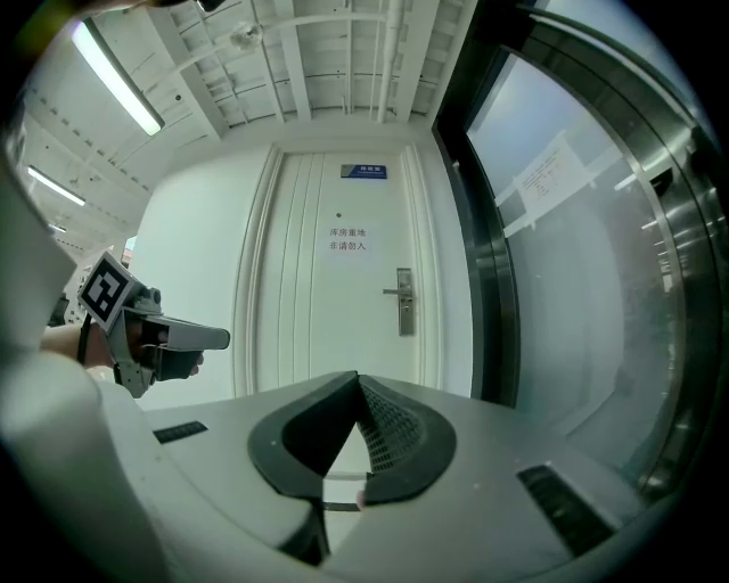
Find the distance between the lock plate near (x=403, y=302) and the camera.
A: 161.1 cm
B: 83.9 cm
B
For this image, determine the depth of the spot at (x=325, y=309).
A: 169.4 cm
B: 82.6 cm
B
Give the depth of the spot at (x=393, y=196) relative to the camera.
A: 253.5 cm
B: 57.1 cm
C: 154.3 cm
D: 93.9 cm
D
